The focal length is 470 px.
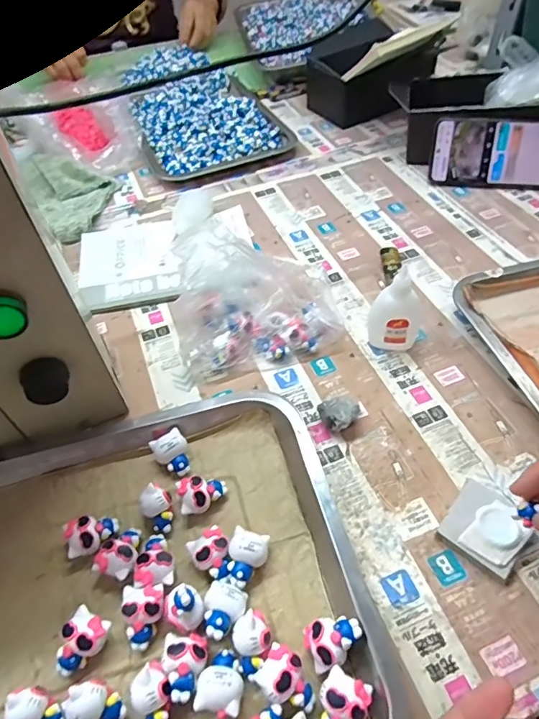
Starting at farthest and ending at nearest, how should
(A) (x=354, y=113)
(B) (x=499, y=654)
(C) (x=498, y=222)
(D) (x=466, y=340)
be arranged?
1. (A) (x=354, y=113)
2. (C) (x=498, y=222)
3. (D) (x=466, y=340)
4. (B) (x=499, y=654)

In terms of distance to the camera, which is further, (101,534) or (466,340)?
(466,340)

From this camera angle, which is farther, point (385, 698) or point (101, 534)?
point (101, 534)

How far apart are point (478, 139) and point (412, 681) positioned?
57.3cm

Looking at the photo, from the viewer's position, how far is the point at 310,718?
10.17 inches

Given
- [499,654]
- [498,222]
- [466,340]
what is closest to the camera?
[499,654]

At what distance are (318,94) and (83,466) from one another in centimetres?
64.8

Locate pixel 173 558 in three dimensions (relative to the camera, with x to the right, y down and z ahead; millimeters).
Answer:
(-64, 133, 316)

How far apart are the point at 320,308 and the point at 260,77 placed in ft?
1.866

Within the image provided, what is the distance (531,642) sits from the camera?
287mm

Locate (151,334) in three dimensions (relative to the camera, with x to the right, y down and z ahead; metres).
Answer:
(-0.117, -0.025, 0.469)

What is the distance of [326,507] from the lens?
324 mm

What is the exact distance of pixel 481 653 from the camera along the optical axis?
285 millimetres

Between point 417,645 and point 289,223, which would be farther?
point 289,223

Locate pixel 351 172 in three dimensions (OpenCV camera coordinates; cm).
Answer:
(11.1, -25.3, 64.1)

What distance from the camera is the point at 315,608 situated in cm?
30.1

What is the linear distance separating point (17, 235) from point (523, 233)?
516mm

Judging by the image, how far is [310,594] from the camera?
307 mm

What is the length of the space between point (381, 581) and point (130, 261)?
1.353 feet

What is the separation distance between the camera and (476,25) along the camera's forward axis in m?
0.767

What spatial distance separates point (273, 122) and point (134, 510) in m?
0.592

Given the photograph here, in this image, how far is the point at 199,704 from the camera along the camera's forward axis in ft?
0.847

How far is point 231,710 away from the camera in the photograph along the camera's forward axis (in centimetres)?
25.7
